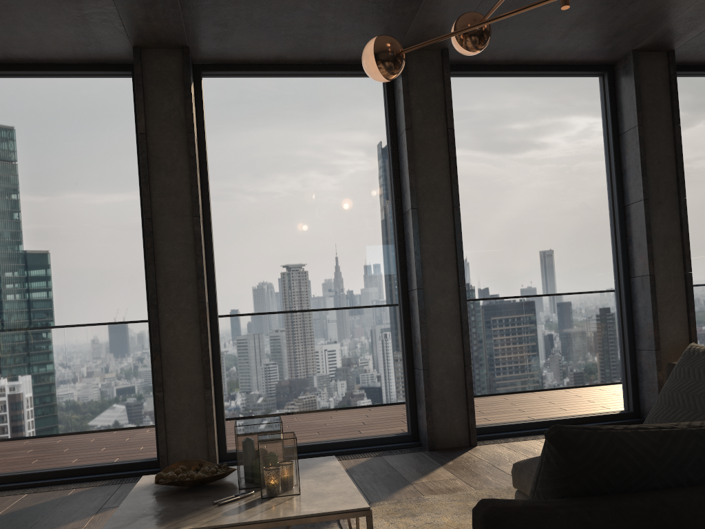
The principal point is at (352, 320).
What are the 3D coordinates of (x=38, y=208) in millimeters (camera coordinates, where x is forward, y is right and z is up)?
(4378, -2258, 805)

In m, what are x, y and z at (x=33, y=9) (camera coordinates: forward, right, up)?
(3.69, -1.94, 1.88)

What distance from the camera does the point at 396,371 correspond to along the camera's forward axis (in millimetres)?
4782

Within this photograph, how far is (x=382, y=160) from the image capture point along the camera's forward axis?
481 centimetres

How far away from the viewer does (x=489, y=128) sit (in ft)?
16.3

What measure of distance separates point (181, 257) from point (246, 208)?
0.66 metres

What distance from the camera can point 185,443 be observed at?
425 cm

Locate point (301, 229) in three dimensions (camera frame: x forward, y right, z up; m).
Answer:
(4.69, -0.40, 0.70)

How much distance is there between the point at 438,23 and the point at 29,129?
3003 millimetres

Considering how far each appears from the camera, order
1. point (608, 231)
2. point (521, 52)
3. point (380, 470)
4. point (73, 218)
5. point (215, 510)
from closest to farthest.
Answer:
1. point (215, 510)
2. point (380, 470)
3. point (73, 218)
4. point (521, 52)
5. point (608, 231)

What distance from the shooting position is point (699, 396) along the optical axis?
2250 mm

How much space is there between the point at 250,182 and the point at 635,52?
324 centimetres

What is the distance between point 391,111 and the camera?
4.78 m

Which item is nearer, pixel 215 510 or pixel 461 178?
pixel 215 510

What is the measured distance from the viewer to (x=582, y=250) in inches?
199

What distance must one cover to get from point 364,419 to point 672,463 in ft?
12.8

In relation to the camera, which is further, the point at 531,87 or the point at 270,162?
the point at 531,87

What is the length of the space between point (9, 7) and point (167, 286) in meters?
1.90

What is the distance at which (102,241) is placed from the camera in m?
4.44

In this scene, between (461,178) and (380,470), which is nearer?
(380,470)

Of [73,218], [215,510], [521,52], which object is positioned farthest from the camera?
[521,52]

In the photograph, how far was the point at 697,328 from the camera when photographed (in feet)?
17.1

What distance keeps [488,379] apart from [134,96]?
11.4ft
